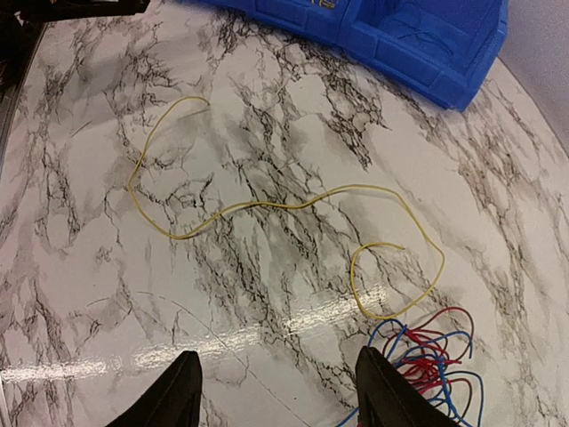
the point at (334, 263) range from camera (cm) = 22.7
depth at the point at (202, 72) (cm) = 30.4
closer one (the point at (121, 219), the point at (522, 79)) = point at (121, 219)
the point at (407, 57) distance from lens (cm) = 25.7
farther from viewpoint the point at (530, 121) vs the point at (185, 254) = point at (530, 121)
